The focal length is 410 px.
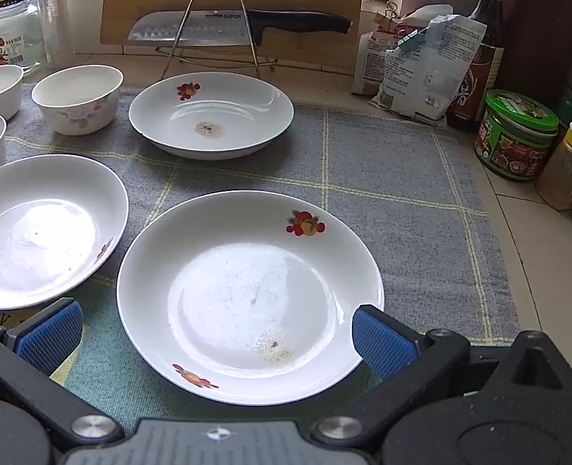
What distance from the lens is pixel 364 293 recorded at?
0.291m

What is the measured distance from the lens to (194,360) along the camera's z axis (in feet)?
0.843

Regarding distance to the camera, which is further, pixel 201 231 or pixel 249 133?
pixel 249 133

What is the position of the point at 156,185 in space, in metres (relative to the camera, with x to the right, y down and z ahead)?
(-0.122, -0.044, 0.380)

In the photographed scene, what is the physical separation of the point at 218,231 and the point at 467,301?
21.4 cm

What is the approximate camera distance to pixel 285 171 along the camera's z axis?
1.371 feet

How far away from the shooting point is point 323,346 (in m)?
0.274

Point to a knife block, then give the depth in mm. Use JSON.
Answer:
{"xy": [548, 35], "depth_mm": 422}

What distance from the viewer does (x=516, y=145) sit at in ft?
1.404

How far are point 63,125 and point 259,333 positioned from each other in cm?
31.1

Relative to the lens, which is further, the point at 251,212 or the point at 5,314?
the point at 251,212

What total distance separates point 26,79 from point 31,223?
35.9cm

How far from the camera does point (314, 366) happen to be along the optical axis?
0.259 meters

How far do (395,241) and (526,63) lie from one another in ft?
1.088

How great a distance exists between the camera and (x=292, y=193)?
0.394 metres

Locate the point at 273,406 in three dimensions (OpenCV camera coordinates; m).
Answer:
(-0.005, 0.109, 0.248)

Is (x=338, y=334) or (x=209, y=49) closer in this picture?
(x=338, y=334)

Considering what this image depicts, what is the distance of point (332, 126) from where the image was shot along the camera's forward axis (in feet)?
1.605
